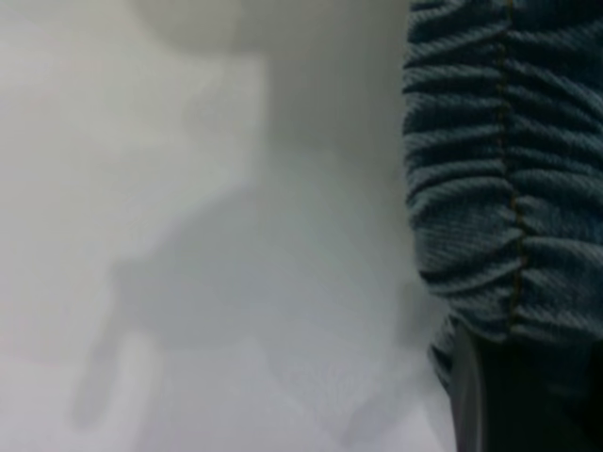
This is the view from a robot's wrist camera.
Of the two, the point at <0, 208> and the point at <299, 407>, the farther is the point at <299, 407>.
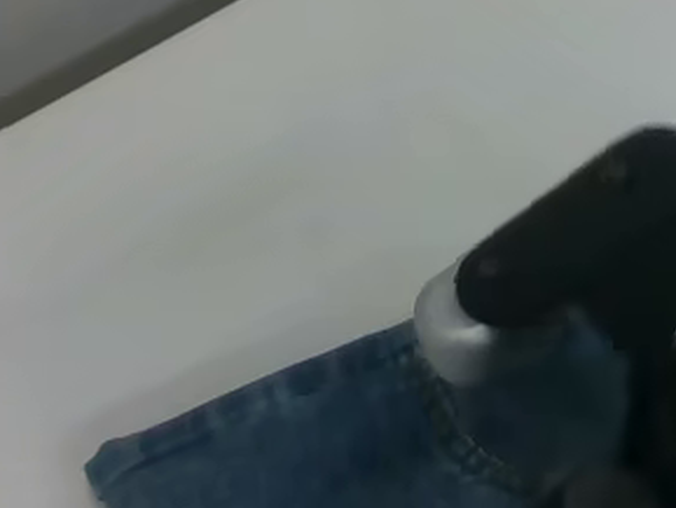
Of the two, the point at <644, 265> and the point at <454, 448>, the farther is the point at <454, 448>.
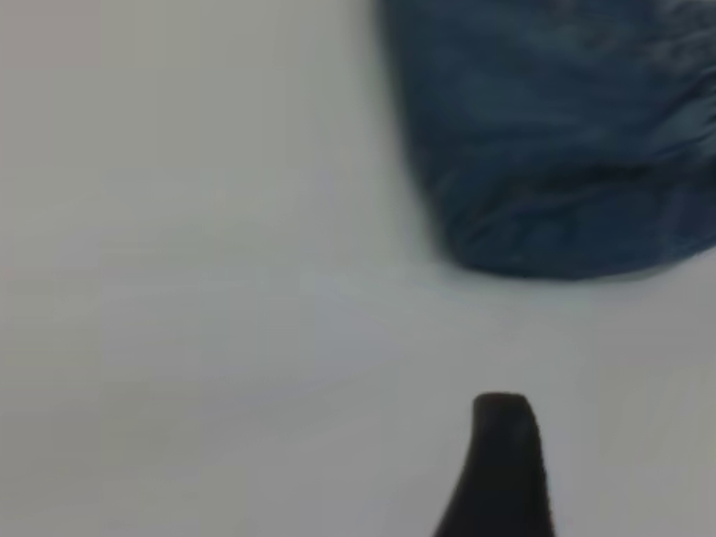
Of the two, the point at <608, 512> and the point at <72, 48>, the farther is the point at <72, 48>.
